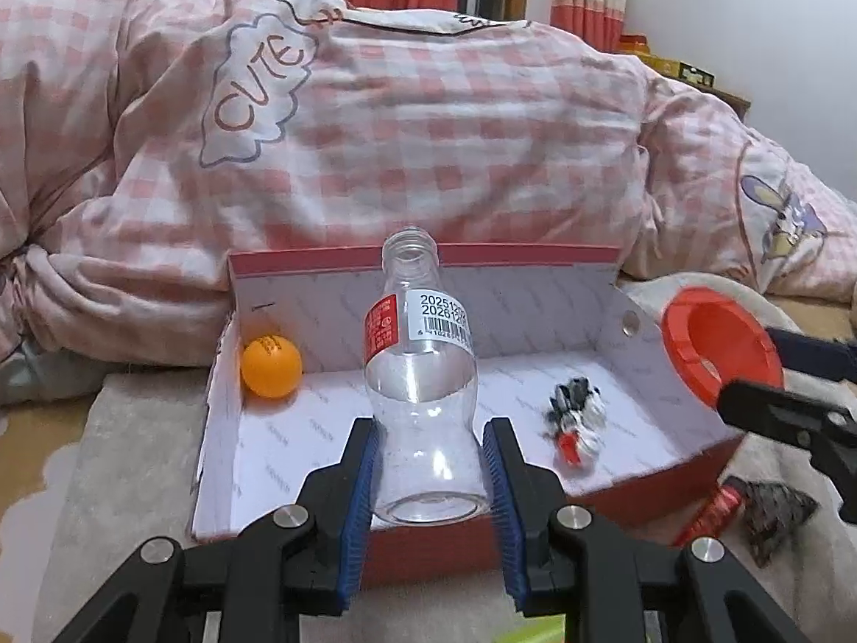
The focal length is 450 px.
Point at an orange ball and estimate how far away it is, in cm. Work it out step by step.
Location: (270, 363)
Edges: (271, 336), (271, 398)
Size in the image = 398 - 336 = 62 px
Actual size: about 3.8 cm
Depth = focal length * actual size / size in the image = 450 * 3.8 / 62 = 27.6 cm
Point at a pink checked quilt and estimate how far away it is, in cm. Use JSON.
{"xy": [61, 170], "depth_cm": 24.9}
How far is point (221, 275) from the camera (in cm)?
25.4
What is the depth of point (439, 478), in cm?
9.9
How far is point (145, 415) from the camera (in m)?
0.242
